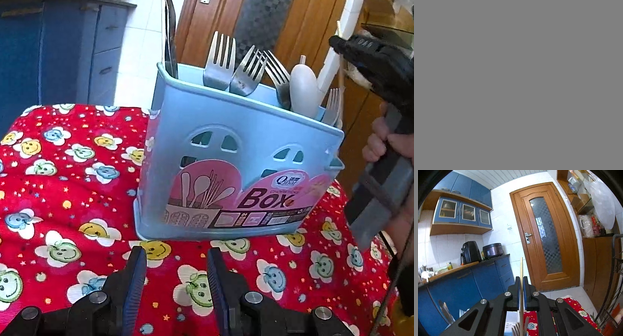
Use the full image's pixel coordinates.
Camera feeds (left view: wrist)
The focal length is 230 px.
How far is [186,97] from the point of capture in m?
0.124

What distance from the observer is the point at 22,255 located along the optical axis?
127mm

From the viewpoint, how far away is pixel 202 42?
1.184m

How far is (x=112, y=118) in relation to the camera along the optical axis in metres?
0.338

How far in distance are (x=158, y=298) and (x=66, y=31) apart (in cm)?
81.9

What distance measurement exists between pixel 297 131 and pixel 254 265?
11.9 cm

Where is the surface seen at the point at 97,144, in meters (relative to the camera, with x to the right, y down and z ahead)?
(-0.145, -0.035, 0.287)

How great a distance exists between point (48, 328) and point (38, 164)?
0.225m

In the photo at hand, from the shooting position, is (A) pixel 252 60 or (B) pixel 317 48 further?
(B) pixel 317 48

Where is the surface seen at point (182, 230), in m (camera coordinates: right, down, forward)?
(-0.021, 0.053, 0.190)

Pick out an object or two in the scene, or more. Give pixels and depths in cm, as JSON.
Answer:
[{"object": "dark knife", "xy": [170, 25], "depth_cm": 14.3}, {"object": "pale blue utensil box", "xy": [240, 168], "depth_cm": 16.0}, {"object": "red flowered tablecloth", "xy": [40, 236], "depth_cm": 15.4}, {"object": "white spoon", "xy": [304, 90], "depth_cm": 17.4}]

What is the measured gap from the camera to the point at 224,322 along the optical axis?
0.217 ft

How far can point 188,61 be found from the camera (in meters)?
1.251

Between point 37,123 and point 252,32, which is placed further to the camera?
point 252,32

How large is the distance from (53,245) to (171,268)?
0.333 feet

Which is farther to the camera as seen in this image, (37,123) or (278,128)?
(37,123)

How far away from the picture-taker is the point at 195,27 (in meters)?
1.132

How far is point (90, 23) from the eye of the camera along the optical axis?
0.708m
